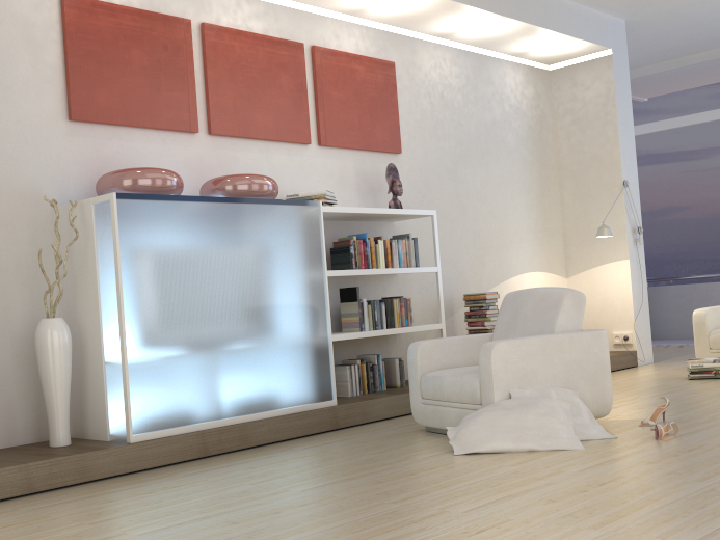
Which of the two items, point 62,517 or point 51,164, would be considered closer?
point 62,517

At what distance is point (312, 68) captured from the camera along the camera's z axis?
7.32 m

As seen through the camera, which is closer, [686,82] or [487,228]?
[487,228]

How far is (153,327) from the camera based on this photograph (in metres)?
5.17

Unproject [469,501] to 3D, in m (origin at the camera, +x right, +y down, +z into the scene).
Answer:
(0.45, 0.95, 3.81)

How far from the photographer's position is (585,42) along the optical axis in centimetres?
926

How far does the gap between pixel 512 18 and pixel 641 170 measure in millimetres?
8389

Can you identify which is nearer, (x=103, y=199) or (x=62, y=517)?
(x=62, y=517)

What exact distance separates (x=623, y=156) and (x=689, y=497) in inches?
255

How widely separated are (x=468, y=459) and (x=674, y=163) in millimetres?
12375

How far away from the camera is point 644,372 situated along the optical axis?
8.87 m

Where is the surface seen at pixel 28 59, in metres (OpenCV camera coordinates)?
(-2.00, -1.27, 5.46)

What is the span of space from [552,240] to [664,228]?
6.76 meters

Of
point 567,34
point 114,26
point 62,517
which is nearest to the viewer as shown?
point 62,517

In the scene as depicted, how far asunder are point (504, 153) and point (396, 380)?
3134 mm

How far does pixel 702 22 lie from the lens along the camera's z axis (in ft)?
33.6

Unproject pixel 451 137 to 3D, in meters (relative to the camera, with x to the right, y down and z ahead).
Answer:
(0.84, -1.23, 8.65)

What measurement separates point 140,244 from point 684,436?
3.15 m

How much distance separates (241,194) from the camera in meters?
5.94

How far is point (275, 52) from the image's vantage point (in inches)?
275

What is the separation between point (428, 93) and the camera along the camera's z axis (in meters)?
8.43

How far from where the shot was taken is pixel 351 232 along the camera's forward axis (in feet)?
24.6

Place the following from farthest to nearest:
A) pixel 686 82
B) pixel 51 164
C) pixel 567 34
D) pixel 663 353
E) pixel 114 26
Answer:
pixel 686 82
pixel 663 353
pixel 567 34
pixel 114 26
pixel 51 164
